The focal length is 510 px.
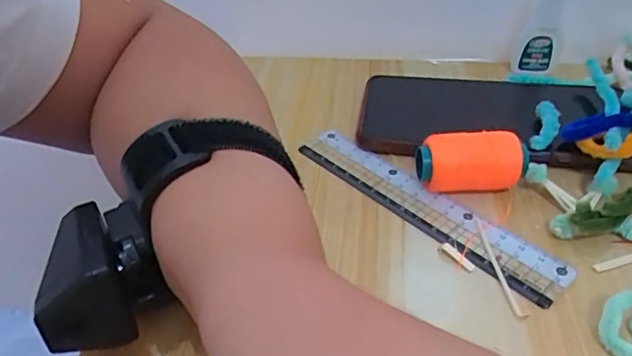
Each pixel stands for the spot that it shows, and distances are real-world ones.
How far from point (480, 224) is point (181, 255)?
0.508 feet

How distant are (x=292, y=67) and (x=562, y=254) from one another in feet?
0.750

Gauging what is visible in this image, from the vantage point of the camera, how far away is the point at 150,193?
0.617 feet

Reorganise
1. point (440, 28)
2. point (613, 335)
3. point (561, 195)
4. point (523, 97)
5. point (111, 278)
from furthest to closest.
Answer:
point (440, 28), point (523, 97), point (561, 195), point (613, 335), point (111, 278)

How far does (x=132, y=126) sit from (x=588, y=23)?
383mm

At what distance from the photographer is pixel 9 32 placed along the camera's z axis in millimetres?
218

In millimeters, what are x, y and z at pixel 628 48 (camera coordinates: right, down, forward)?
(226, -93, 370)

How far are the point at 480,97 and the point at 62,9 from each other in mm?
272

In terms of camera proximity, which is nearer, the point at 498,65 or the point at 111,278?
the point at 111,278

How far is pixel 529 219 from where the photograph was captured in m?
0.262

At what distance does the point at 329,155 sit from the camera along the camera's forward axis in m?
0.302

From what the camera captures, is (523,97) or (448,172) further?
(523,97)

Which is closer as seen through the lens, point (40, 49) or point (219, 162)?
point (219, 162)

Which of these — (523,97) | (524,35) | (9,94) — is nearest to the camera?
(9,94)

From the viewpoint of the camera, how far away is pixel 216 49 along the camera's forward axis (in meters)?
0.260

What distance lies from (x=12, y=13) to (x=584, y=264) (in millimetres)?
278

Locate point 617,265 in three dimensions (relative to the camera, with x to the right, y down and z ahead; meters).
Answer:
(0.139, 0.040, 0.236)

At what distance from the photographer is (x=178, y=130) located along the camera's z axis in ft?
0.661

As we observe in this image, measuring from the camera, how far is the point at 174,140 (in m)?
0.198

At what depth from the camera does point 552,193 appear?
0.266m

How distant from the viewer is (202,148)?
19.2cm

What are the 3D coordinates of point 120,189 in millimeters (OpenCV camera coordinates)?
(-96, 6, 251)

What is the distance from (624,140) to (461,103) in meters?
0.129
